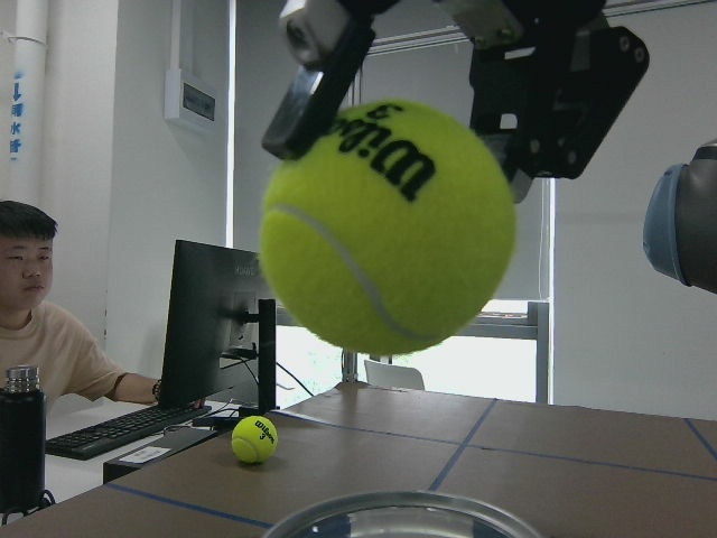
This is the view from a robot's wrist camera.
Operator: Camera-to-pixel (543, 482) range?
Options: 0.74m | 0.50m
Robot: 0.74m
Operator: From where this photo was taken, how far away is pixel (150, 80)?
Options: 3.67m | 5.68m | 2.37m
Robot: 2.37m
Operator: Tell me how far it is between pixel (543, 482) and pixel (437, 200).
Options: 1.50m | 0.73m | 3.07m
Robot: 0.73m
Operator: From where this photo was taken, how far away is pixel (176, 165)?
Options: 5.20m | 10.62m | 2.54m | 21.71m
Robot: 2.54m
